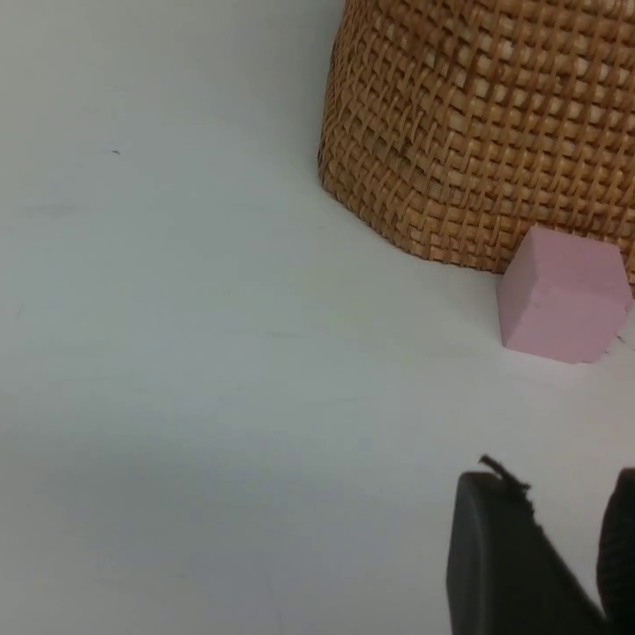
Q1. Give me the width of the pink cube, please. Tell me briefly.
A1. The pink cube: about 51 mm.

